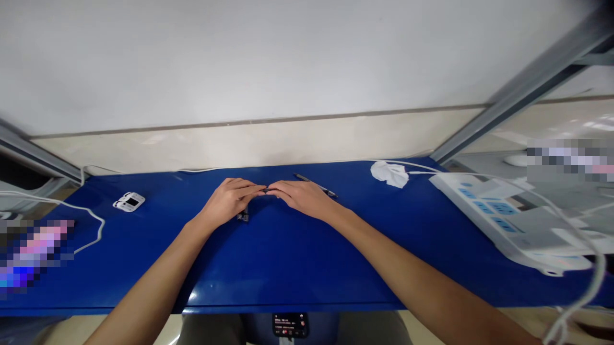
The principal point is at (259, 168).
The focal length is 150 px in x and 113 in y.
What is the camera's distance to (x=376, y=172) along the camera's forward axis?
0.43m

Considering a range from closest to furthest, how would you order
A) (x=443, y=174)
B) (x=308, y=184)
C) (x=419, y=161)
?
(x=308, y=184) → (x=443, y=174) → (x=419, y=161)

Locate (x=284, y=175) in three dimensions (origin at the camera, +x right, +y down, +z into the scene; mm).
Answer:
(88, 32, 546)

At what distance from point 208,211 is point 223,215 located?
0.03 meters

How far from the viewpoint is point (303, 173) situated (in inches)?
20.65

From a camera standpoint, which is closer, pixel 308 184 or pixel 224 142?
pixel 308 184

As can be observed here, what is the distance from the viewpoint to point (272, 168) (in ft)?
1.72

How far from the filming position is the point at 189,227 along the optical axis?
0.951 ft

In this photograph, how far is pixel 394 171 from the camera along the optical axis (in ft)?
1.22

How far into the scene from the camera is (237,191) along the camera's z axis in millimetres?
297

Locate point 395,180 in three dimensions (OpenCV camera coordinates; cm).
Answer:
(34.7, 4.0, 39.4)

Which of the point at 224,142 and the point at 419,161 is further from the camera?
the point at 419,161

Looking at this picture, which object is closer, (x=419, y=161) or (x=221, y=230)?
(x=221, y=230)

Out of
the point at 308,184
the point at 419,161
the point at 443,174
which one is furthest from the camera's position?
the point at 419,161

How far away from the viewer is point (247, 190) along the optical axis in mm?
317

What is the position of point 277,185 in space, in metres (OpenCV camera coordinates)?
(0.038, 0.047, 0.332)

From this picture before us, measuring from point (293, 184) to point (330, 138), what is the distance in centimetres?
20.7

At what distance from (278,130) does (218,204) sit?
0.27 metres

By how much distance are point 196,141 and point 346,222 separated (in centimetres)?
41.7

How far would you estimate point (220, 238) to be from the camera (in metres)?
0.31

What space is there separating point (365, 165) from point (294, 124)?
289 mm

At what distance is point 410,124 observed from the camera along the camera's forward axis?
1.267ft

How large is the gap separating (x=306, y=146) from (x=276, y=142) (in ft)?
0.28
